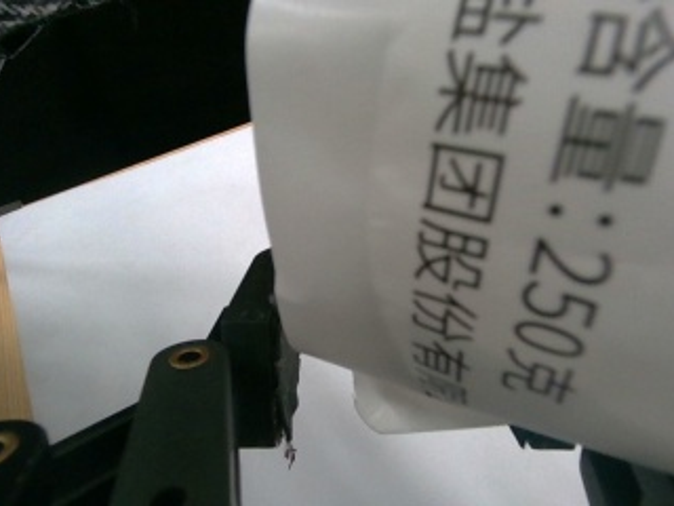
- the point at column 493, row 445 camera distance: 171 mm.
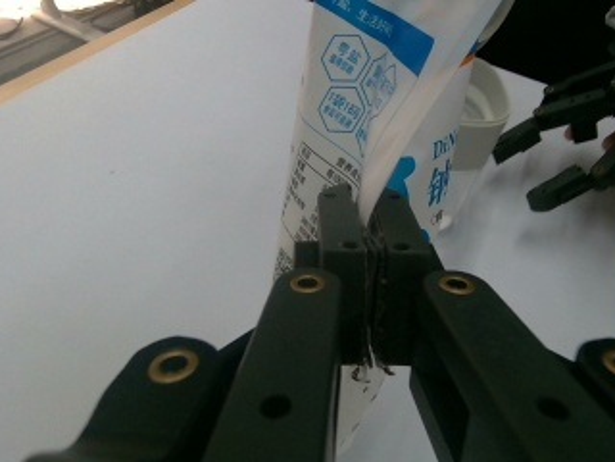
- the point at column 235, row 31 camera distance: 467 mm.
